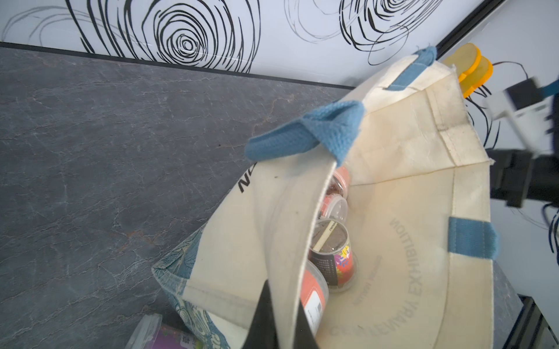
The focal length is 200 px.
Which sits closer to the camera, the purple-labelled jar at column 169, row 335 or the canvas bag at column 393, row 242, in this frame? purple-labelled jar
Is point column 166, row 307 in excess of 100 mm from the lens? yep
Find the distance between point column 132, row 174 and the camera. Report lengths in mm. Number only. 274
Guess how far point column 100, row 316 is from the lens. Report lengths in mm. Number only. 207
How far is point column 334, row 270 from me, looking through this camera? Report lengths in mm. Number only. 255
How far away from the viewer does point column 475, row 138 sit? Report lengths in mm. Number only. 247
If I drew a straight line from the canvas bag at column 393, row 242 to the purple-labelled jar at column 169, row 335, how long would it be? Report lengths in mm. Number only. 287
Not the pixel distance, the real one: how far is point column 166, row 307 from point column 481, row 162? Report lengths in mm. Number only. 422
